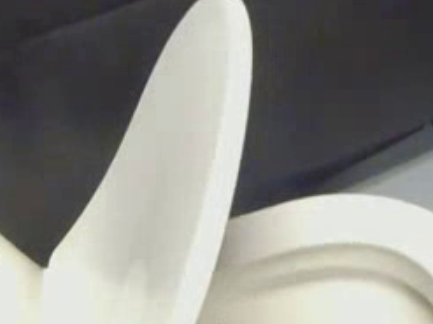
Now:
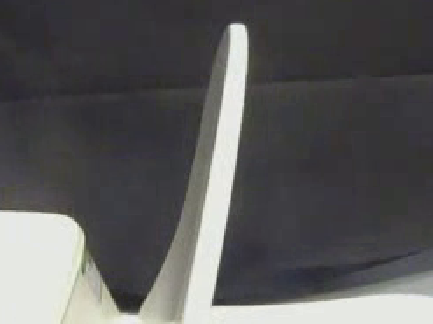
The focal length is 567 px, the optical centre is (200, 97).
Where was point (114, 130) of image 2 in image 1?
[21, 88]
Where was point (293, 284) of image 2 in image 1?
[273, 202]
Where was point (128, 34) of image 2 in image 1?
out of view
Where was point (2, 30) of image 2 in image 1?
out of view
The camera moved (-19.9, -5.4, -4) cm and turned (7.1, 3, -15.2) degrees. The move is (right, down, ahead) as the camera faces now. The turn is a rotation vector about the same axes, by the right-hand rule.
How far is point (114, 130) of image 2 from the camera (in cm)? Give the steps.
Same point in image 1: (21, 88)
Lens distortion: too large to triangulate
Estimated depth ≈ 92.6 cm
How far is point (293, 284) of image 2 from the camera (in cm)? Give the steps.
Same point in image 1: (273, 202)
Lens distortion: too large to triangulate
Estimated depth ≈ 115.9 cm
